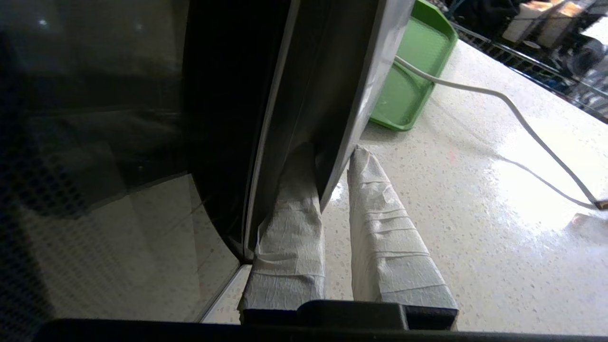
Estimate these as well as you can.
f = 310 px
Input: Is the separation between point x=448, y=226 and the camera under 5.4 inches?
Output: No
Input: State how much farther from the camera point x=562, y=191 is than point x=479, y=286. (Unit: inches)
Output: My estimate is 4.8 inches.
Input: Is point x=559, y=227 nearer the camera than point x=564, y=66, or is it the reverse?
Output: Point x=559, y=227 is closest.
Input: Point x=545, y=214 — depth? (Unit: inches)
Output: I'd estimate 14.4 inches.
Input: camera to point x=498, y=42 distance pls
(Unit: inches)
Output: It's 35.7 inches away.
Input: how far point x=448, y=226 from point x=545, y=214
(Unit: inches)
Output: Best guess: 6.1 inches.
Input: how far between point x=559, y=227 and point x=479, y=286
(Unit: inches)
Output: They're about 6.6 inches apart.
